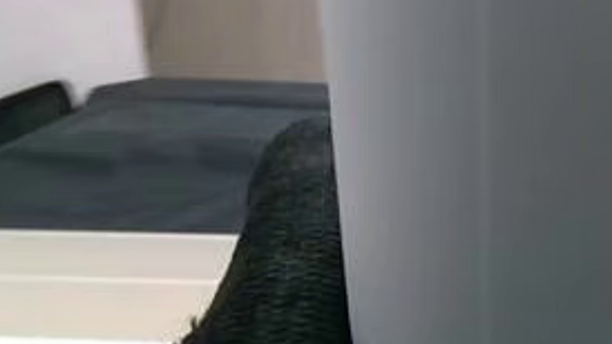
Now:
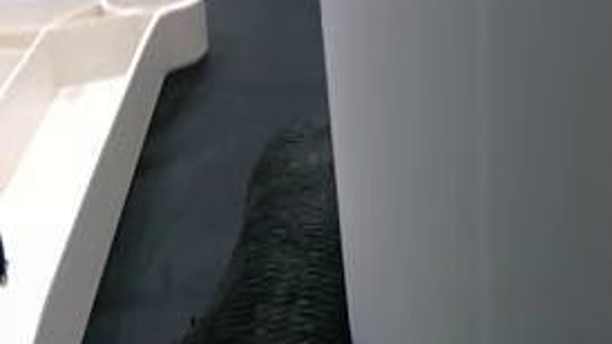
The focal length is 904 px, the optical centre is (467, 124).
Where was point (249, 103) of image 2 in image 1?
out of view
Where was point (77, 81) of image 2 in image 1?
hidden
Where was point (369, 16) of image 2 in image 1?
moved
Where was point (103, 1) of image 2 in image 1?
hidden
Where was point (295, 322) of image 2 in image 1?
on the gripper
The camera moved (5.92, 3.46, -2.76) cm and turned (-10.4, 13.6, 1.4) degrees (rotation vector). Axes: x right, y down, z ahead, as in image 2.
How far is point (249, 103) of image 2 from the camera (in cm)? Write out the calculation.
In image 1: out of view, so can't triangulate
Depth ≈ 42.4 cm
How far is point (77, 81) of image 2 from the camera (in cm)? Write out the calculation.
In image 1: hidden, so can't triangulate
Depth ≈ 44.2 cm
